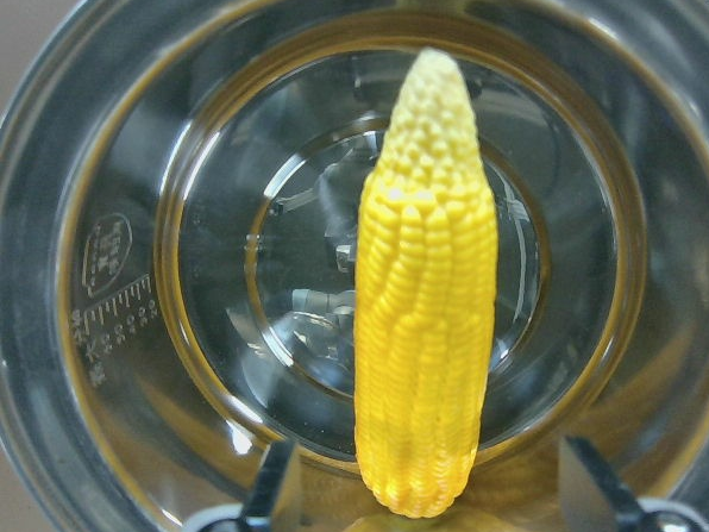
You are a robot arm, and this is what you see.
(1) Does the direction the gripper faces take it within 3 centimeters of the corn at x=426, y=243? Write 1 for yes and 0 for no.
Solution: 0
